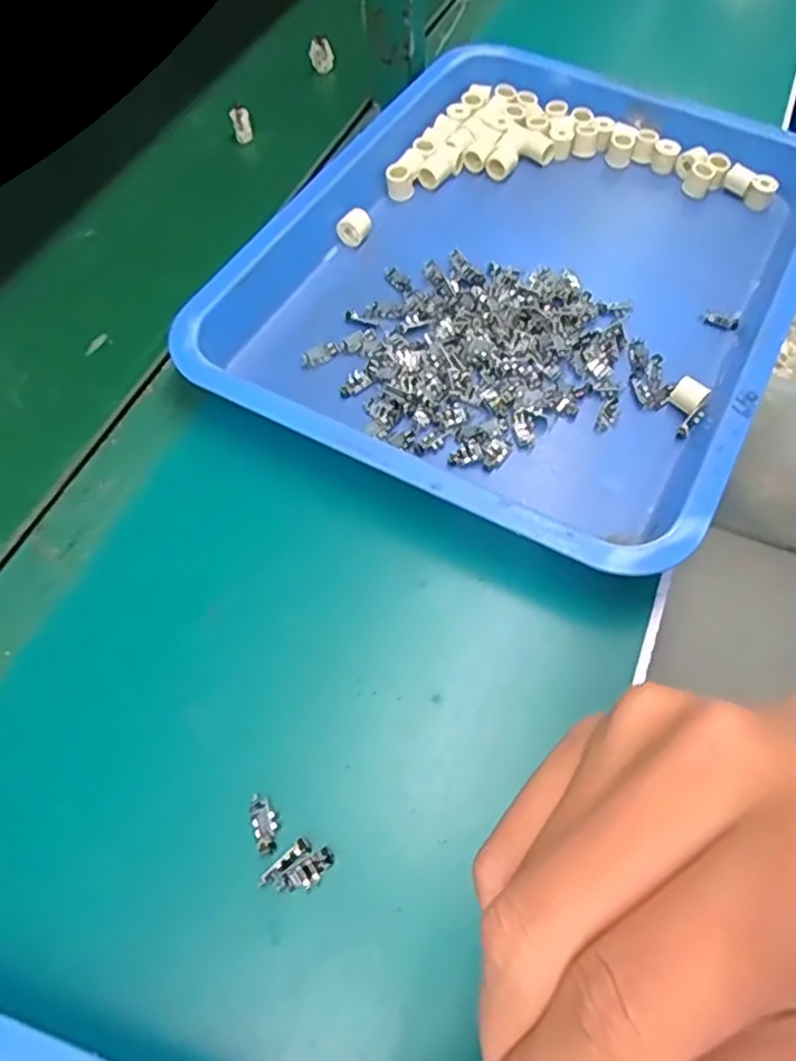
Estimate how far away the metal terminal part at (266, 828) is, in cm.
32.9
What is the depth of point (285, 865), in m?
0.32
